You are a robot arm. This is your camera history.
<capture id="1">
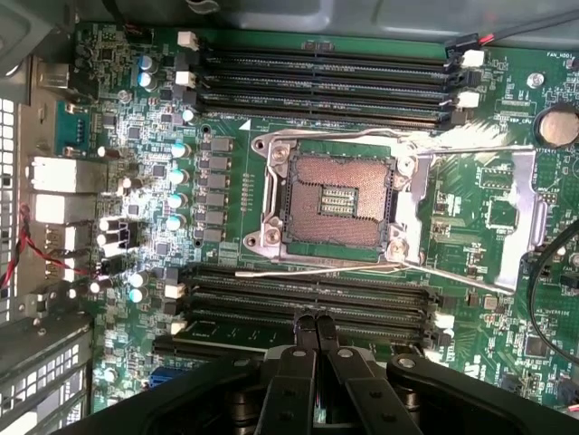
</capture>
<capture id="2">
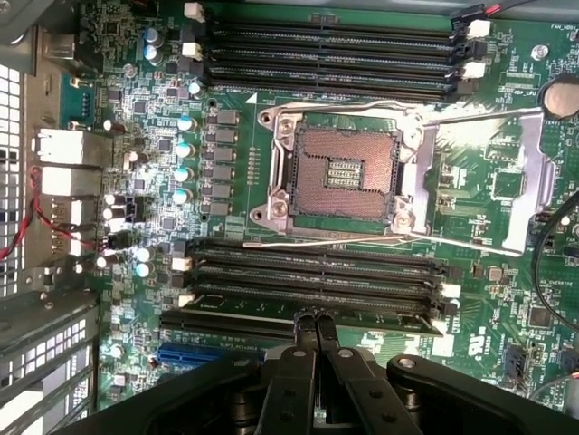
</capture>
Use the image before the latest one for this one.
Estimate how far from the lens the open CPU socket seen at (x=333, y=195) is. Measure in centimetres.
20.0 cm

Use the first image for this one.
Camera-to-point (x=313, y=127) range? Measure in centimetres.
19.9 cm

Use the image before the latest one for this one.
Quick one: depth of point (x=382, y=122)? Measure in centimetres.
19.4 cm

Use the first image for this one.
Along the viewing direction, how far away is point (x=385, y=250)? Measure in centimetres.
19.8 cm

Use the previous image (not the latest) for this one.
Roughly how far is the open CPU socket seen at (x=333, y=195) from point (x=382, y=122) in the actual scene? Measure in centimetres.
4.7 cm

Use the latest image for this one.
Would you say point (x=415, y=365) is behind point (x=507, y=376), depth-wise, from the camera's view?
No

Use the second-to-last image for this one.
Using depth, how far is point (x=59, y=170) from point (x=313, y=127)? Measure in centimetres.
13.6 cm

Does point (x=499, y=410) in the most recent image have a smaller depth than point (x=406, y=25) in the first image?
Yes

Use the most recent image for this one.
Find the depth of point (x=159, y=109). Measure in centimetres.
20.7 cm

